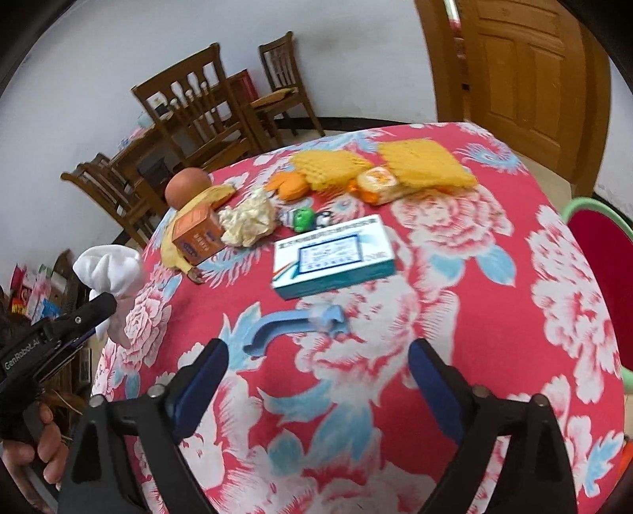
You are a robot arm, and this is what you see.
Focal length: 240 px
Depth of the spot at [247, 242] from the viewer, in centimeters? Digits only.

22.6

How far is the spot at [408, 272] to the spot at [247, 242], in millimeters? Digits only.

148

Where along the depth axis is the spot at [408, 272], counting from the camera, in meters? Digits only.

0.170

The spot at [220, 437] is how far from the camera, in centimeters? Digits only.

13.5

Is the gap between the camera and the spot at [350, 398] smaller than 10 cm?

no

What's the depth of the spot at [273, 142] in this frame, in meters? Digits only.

1.673

